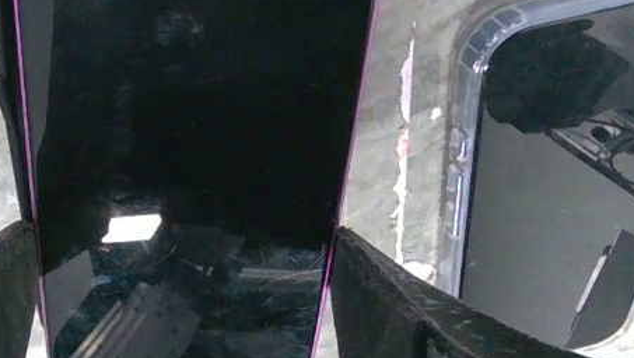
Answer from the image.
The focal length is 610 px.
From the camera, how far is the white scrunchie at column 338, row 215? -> I can't spot any white scrunchie.
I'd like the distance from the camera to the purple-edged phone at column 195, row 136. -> Depth: 0.127 m.
